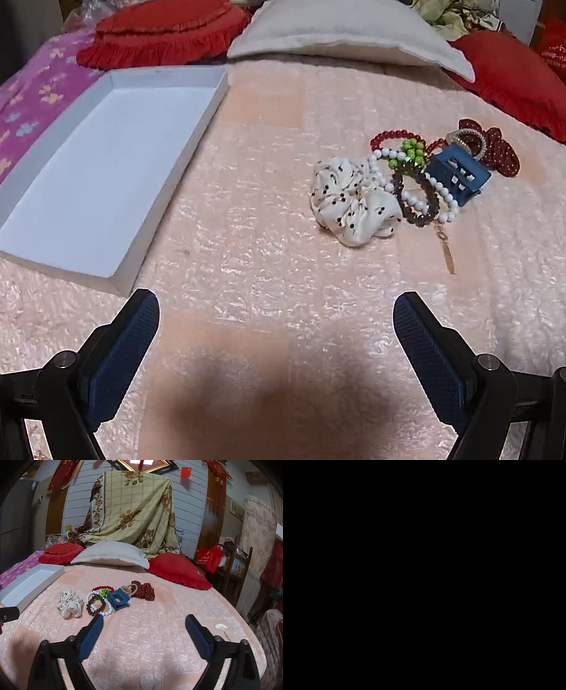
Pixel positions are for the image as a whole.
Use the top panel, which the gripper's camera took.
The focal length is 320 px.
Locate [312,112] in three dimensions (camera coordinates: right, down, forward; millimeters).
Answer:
(39, -152, 396)

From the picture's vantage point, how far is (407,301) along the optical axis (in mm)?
104

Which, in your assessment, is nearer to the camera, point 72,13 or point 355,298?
point 355,298

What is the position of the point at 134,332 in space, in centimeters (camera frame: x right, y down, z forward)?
(-4.6, 3.3, 8.9)

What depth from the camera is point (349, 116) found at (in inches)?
15.58

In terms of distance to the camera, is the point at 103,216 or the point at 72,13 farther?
the point at 72,13

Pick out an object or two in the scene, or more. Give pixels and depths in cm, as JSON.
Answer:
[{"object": "empty white tray", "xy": [46, 232], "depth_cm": 25.8}, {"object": "white dotted scrunchie", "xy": [354, 201], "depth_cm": 25.6}, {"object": "dark red scrunchie", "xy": [493, 146], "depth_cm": 33.9}]

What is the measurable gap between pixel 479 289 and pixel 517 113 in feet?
1.394

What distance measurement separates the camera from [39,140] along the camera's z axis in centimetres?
30.2

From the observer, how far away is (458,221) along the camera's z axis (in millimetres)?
294

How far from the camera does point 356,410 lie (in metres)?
0.188

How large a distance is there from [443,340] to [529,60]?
0.716 meters

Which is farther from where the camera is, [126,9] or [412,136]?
[126,9]

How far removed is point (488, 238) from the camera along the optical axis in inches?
11.09

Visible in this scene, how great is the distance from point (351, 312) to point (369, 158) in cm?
18.0

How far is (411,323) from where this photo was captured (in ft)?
0.324

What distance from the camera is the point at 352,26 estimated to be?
43.9 centimetres

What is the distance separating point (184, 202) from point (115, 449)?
8.81 inches
